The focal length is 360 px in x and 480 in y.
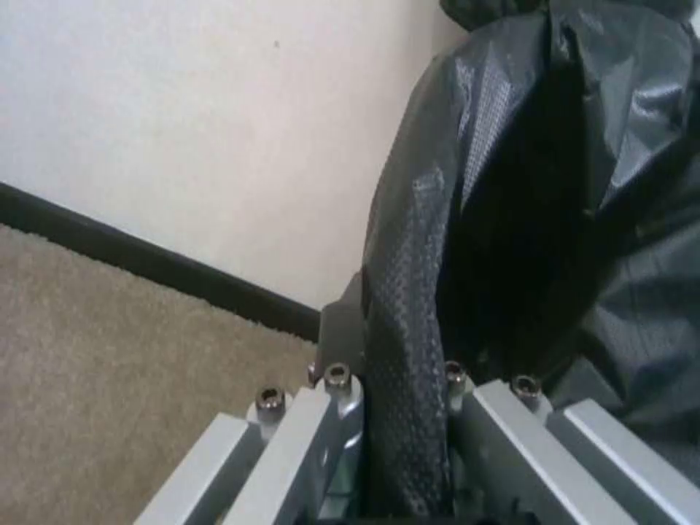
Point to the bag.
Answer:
(405, 307)

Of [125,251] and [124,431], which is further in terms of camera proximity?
[125,251]

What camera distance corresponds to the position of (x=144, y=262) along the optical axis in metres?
0.527

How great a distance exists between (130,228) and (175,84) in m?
0.190

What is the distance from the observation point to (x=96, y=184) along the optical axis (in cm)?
46.8

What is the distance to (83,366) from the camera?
1.461ft

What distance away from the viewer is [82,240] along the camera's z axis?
50.5 centimetres

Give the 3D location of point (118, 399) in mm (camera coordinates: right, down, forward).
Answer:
(-290, 125, 443)

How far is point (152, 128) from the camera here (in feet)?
1.410

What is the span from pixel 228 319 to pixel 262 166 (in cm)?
21.3

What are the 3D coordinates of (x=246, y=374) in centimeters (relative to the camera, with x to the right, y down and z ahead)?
(-15.4, 12.2, 53.5)

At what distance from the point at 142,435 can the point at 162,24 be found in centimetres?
35.9

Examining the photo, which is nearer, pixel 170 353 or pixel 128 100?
pixel 128 100

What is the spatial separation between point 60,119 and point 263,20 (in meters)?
0.270

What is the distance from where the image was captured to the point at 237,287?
0.556 m

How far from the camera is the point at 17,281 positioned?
46.1 centimetres

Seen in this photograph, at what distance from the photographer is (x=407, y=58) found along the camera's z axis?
15.22 inches
